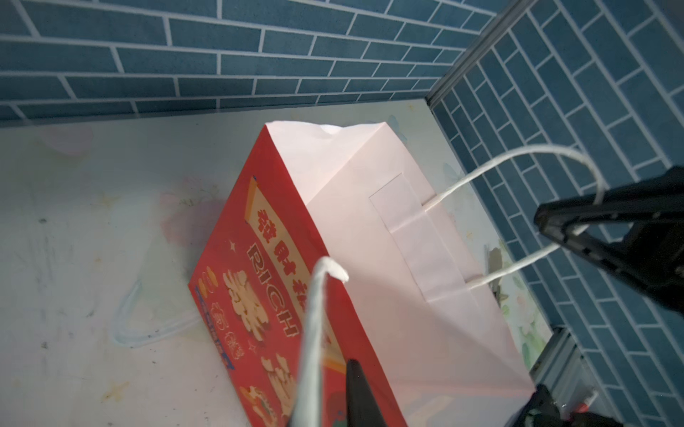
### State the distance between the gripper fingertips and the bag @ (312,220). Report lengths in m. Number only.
0.062

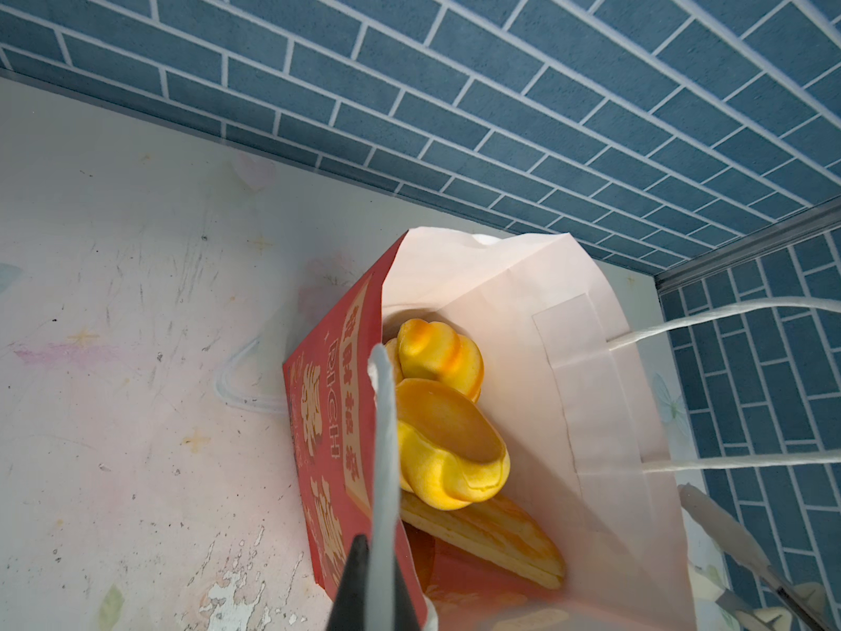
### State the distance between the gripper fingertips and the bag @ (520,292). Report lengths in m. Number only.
0.181

